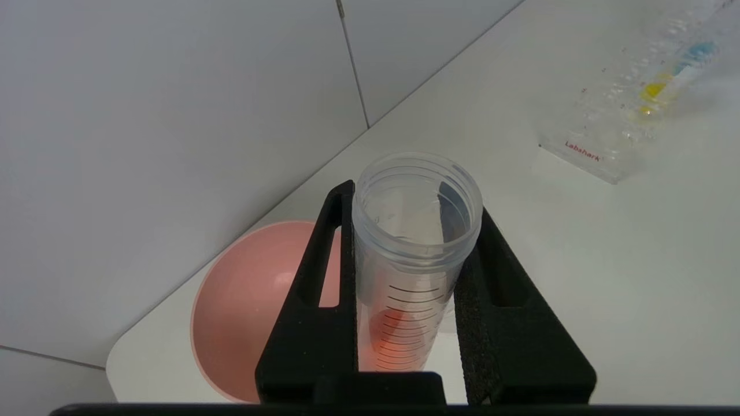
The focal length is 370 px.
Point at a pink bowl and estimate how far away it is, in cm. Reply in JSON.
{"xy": [247, 281], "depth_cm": 34.9}
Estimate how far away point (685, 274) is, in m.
0.323
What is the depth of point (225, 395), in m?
0.263
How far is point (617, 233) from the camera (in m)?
0.354
